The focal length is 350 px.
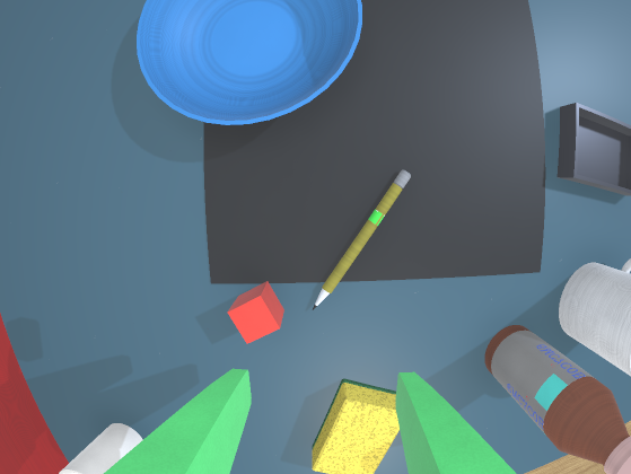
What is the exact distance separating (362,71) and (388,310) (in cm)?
20.1

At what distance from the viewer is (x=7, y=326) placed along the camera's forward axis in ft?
0.96

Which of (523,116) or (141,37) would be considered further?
(523,116)

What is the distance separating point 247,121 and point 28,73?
0.28 m

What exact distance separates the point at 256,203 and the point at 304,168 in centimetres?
4.7

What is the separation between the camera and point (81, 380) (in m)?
0.30

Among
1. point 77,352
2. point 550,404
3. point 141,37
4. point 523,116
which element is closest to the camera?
point 550,404

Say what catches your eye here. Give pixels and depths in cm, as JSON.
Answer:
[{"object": "mug", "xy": [620, 312], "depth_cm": 20.7}, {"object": "bottle", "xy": [564, 402], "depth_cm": 17.7}, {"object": "block", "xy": [256, 313], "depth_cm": 24.7}, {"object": "bowl", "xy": [246, 43], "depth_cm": 25.3}, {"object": "sponge", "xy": [356, 431], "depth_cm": 26.7}, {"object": "pen", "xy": [364, 236], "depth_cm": 27.0}]

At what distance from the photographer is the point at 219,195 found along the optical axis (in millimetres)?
274

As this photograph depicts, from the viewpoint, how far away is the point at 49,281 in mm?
286

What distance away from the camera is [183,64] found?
245 mm

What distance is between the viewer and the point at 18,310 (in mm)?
291

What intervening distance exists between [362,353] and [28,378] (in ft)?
1.32

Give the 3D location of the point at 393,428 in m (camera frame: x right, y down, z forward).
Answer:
(0.067, 0.166, 0.267)

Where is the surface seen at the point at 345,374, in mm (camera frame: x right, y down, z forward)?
(27, 124, 299)

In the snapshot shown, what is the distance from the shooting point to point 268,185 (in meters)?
0.27

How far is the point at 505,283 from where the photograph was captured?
0.29m

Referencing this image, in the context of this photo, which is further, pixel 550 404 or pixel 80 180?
pixel 80 180
